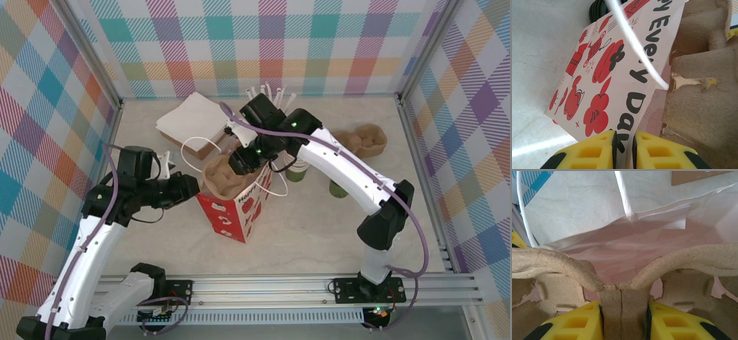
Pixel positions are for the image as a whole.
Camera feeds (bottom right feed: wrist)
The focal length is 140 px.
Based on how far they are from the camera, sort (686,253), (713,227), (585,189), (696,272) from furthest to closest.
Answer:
(585,189) → (713,227) → (696,272) → (686,253)

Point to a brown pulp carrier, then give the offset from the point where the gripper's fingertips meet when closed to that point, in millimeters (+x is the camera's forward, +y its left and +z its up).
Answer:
(558,262), offset (-24, 34, 32)

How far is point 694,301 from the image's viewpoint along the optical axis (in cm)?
9.9

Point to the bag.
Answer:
(628,248)

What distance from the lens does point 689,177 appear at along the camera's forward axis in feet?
1.025

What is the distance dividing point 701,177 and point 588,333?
385 millimetres

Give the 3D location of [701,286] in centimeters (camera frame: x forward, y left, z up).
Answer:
(9.5, -5.4, -2.1)

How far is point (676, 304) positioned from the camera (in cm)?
9.9

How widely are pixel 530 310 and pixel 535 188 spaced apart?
57.0 cm

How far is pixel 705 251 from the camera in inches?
2.58

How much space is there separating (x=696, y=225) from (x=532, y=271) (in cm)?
33.7

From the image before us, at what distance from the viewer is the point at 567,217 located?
0.434m

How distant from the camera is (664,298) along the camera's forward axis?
0.314 feet

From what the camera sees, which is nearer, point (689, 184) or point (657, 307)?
point (657, 307)

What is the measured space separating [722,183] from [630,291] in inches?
14.43

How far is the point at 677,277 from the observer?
0.301 ft

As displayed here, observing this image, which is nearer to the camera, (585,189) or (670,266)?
(670,266)

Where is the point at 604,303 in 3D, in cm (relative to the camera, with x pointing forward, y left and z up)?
(7.6, 1.1, -2.6)

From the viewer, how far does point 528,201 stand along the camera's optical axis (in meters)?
0.548
